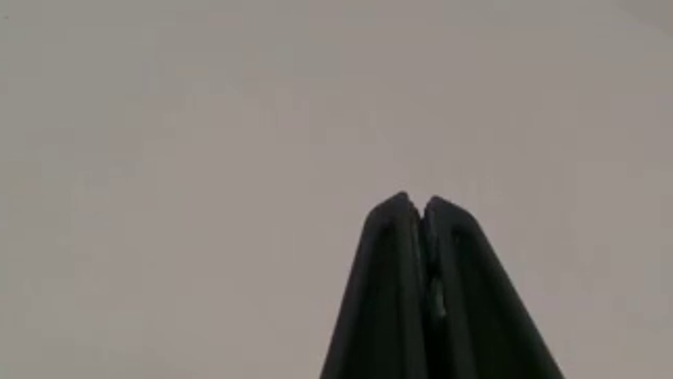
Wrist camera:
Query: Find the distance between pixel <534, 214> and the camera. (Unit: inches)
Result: 16.1 in
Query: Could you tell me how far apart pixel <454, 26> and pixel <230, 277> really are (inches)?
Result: 12.4 in
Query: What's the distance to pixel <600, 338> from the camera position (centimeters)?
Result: 34.0 cm
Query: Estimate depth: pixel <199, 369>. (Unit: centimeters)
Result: 33.3 cm
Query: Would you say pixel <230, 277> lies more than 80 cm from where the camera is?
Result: no
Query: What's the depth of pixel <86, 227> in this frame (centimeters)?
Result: 41.0 cm
